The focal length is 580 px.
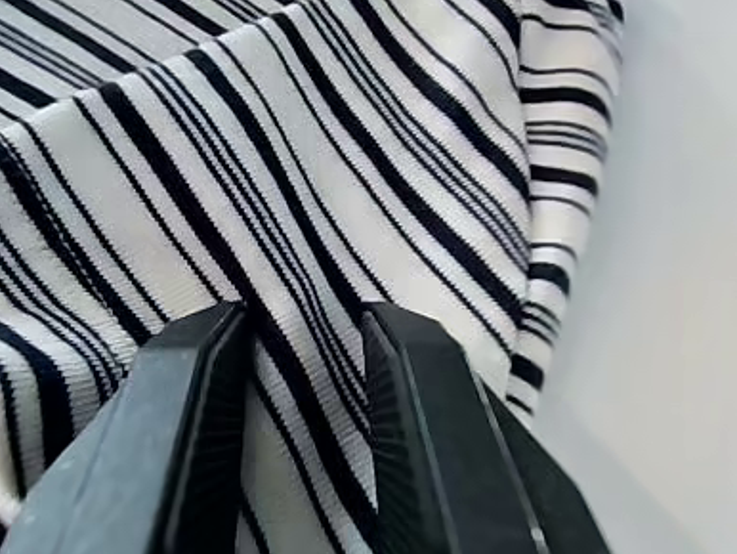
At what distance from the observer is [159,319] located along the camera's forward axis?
0.097 meters

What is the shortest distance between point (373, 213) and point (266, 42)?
44 mm

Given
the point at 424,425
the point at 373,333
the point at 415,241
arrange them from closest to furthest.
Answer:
the point at 424,425 < the point at 373,333 < the point at 415,241

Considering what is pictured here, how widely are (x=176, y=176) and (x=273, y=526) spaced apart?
0.063 metres

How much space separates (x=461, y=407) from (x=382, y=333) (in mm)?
21

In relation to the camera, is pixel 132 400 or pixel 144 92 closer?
pixel 132 400

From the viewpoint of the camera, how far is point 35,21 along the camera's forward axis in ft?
0.415

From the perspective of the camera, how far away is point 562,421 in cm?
12.0

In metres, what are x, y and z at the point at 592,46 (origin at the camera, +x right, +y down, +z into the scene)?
(0.054, -0.055, 0.146)

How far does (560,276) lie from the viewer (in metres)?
0.125

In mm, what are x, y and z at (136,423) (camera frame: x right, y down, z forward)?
(-26, 17, 63)

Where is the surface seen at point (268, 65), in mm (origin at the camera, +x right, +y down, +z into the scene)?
(-21, -44, 121)

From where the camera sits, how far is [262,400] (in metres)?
0.097

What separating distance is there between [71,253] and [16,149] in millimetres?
20

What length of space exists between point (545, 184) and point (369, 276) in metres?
0.048

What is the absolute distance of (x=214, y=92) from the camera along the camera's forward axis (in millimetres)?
114

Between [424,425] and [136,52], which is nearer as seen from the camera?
[424,425]

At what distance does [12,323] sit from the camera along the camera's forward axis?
0.084 m

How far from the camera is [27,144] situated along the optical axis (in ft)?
0.312

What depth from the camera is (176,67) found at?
0.371ft

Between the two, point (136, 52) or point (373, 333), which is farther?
point (136, 52)

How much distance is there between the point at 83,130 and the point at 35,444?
0.055 metres

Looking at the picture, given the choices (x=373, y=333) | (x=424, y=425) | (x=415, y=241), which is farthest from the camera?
(x=415, y=241)
